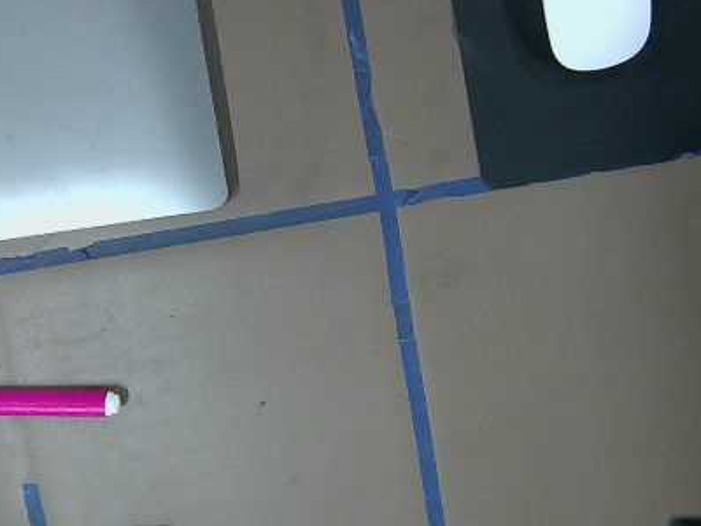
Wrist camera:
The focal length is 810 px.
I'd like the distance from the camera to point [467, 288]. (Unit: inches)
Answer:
18.9 in.
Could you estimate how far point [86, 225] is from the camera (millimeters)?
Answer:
469 mm.
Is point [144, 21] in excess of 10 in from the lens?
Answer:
Yes.
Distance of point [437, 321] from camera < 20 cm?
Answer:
No.
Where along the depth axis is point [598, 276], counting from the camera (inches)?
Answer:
18.9 in.
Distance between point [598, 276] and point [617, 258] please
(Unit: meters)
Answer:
0.015 m.
